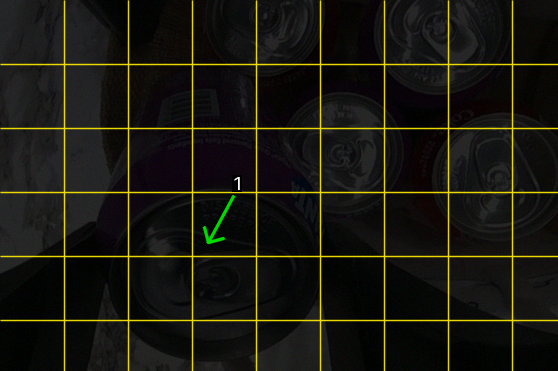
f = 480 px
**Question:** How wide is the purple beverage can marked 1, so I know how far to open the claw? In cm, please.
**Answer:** 5.8 centimetres.

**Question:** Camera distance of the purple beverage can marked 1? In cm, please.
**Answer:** 11.5 centimetres.

